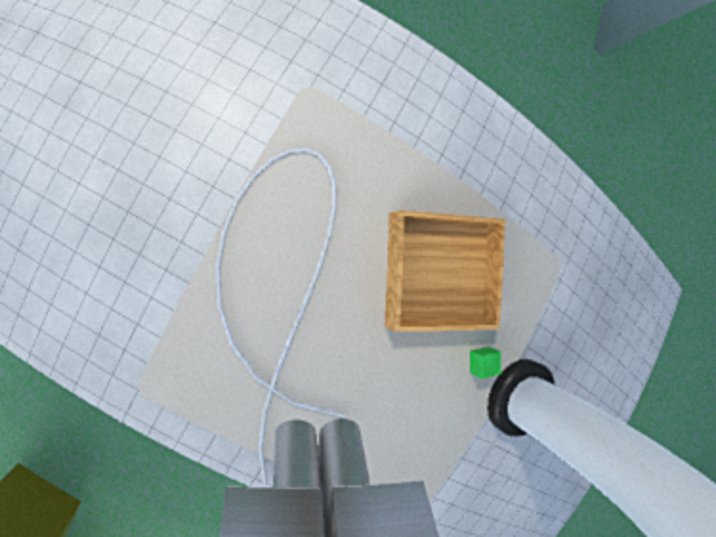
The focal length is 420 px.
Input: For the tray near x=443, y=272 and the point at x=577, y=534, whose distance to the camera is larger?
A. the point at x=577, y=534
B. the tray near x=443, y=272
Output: A. the point at x=577, y=534
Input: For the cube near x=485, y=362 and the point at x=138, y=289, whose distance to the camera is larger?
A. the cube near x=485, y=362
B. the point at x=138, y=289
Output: A. the cube near x=485, y=362
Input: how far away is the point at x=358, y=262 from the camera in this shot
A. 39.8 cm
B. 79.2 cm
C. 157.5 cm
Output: A. 39.8 cm
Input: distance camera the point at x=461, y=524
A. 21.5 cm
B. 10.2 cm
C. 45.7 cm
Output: C. 45.7 cm
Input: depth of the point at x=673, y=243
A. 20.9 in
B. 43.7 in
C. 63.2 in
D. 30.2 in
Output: C. 63.2 in
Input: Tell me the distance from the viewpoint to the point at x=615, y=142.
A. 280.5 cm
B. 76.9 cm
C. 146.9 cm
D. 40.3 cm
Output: C. 146.9 cm
